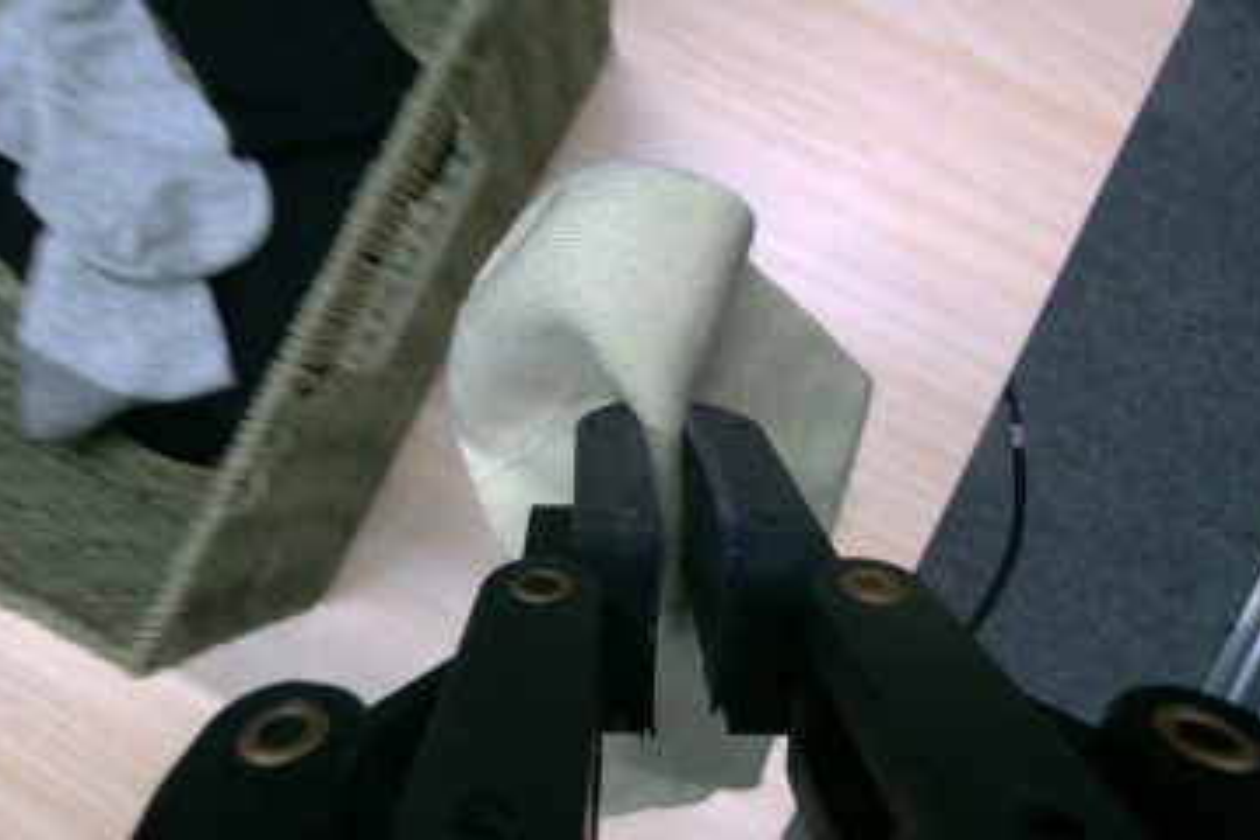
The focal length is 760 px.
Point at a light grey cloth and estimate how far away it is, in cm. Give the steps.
Position in the image: (138, 187)
Edge pixels: (40, 220), (268, 183)
Size in pixels = √((268 − 40)² + (220 − 183)²) = 231 px
Physical size ≈ 8.2 cm
Distance = focal length × physical size / size in pixels = 760 × 8.2 / 231 = 27.0 cm
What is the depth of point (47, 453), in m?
0.302
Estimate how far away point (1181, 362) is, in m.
0.951
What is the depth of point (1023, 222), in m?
0.294
